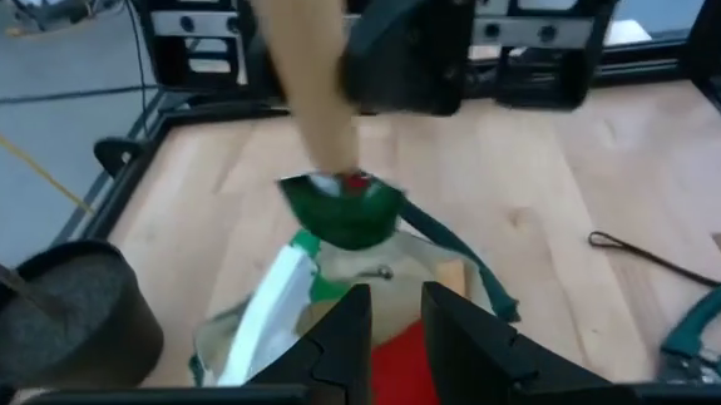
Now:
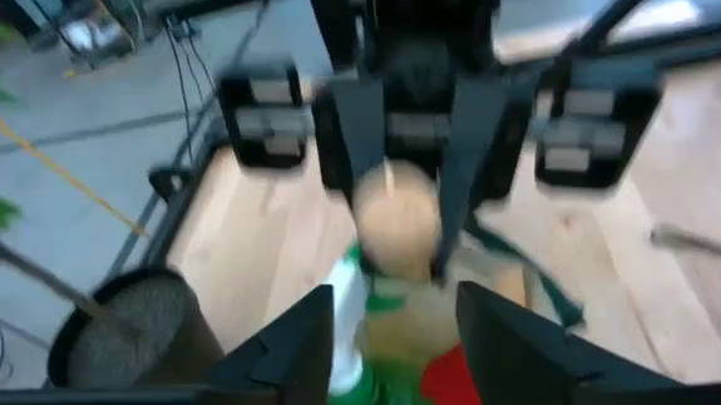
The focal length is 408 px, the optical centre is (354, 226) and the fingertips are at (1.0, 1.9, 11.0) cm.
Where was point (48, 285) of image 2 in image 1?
out of view
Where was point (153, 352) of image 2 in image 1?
[85, 331]
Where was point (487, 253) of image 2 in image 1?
[431, 244]
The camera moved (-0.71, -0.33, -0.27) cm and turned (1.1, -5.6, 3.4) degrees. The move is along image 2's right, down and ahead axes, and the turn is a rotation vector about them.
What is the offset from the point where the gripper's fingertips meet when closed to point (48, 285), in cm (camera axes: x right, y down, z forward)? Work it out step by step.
Match in image 1: out of view, so can't triangulate
Depth by eye: about 27.0 cm
Right of the camera: about -20.6 cm
Down from the camera: about 3.9 cm
From the fingertips = (right, down, depth) - fingertips = (-20.6, 3.9, 27.0) - (1.0, 1.9, 11.0) = (-21.6, 2.0, 16.0) cm
If I closed now, would that point be between the fingertips? no
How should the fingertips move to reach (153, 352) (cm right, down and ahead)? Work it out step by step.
Match in image 1: (85, 331)
Lens distortion: small, but the parallax is too slight for a reliable depth
Depth by eye: about 30.7 cm
Right of the camera: about -15.3 cm
Down from the camera: about 9.6 cm
From the fingertips = (right, down, depth) - fingertips = (-15.3, 9.6, 30.7) - (1.0, 1.9, 11.0) = (-16.3, 7.7, 19.7) cm
If I closed now, would that point be between the fingertips? no
